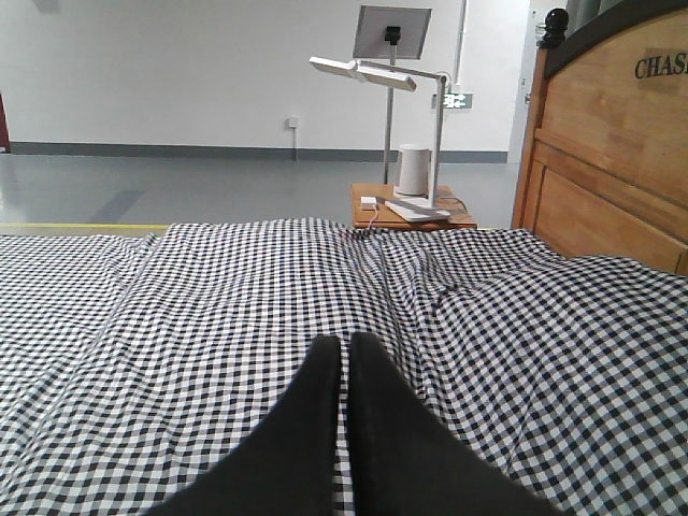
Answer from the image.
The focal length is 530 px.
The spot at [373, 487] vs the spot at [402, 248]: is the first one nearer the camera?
yes
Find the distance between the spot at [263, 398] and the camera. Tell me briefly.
The spot at [263, 398] sits about 72.9 centimeters away.
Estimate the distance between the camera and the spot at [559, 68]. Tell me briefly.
Around 136.6 centimeters.
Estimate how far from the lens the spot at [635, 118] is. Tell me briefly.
About 104.3 centimeters from the camera.
